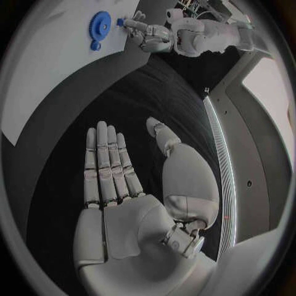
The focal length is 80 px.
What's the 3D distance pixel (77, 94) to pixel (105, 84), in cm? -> 14.9 centimeters
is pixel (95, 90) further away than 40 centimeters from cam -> no
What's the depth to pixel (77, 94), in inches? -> 6.9 inches
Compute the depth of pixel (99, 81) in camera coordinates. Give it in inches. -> 9.5 inches
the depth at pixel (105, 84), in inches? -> 11.4 inches
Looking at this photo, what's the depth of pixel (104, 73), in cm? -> 24.1 centimeters
